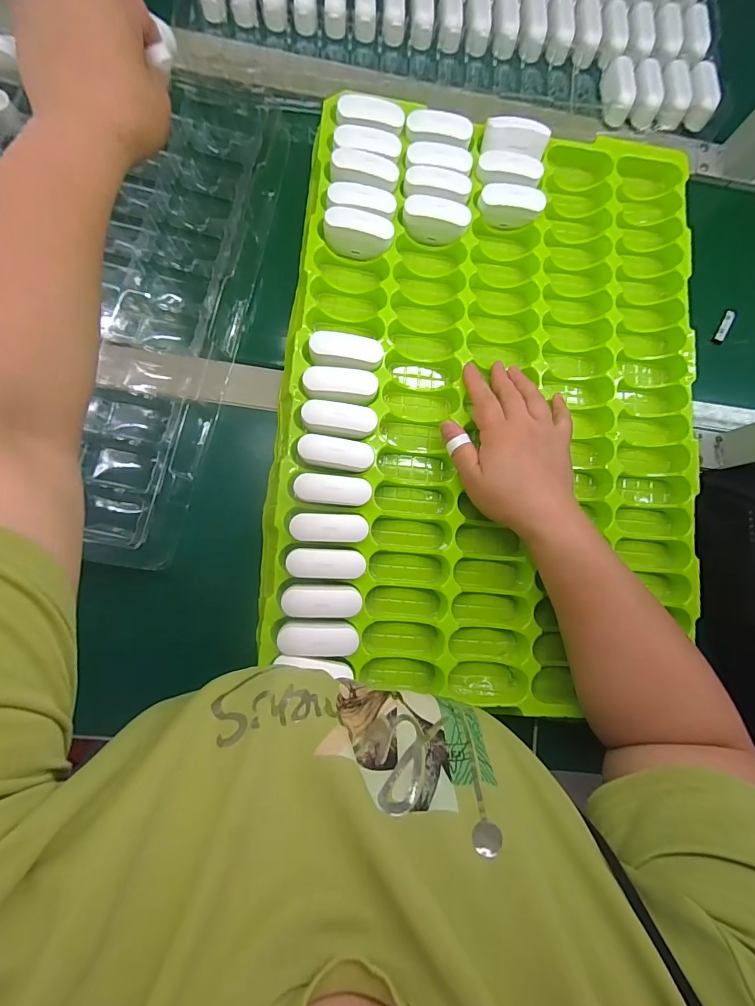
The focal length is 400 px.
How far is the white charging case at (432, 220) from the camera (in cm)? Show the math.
Edge pixels: (401, 219), (471, 219)
Physical size ~ 7.0 cm
Apparent size = 471 - 401 = 70 px
Depth = focal length * physical size / apparent size = 400 * 7.0 / 70 = 40.0 cm
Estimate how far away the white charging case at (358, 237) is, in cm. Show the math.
Edge pixels: (322, 232), (394, 232)
Physical size ~ 7.0 cm
Apparent size = 394 - 322 = 72 px
Depth = focal length * physical size / apparent size = 400 * 7.0 / 72 = 38.9 cm
